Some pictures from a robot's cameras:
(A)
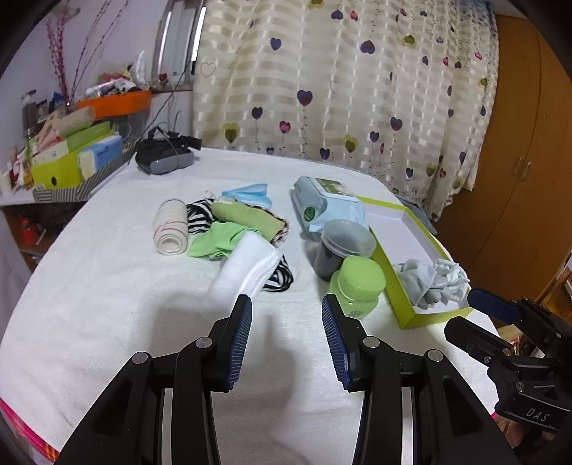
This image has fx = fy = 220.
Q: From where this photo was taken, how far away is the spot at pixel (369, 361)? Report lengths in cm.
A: 6.9
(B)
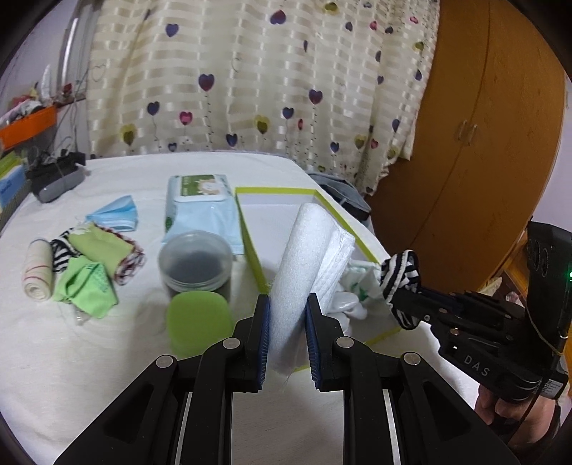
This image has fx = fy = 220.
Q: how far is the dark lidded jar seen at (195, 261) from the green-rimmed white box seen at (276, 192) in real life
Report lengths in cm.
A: 22.5
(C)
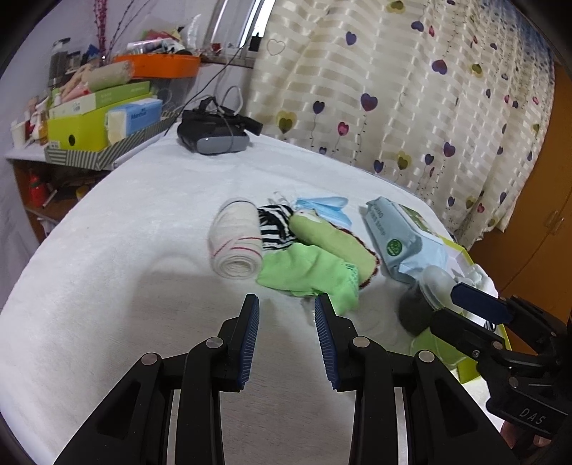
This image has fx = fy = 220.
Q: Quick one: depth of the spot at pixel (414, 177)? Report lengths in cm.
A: 74.6
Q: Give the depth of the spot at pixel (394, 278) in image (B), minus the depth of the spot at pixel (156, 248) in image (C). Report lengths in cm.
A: -3.9
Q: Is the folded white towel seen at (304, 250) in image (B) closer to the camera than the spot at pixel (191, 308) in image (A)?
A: yes
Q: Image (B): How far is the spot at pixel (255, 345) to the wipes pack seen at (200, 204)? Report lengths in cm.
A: 19.1
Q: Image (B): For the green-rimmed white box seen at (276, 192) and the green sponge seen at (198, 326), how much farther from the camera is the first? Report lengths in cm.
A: 23.5
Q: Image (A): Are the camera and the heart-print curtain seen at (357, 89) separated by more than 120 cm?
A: no
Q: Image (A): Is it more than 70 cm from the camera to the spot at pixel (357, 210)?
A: no
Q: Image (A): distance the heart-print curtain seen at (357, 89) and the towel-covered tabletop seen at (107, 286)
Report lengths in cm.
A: 91.8
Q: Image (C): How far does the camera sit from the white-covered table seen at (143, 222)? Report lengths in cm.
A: 21.4
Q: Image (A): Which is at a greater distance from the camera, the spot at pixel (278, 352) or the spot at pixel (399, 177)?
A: spot at pixel (399, 177)
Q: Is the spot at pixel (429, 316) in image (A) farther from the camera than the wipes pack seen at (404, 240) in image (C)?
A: no
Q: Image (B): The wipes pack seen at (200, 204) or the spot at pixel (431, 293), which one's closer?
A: spot at pixel (431, 293)
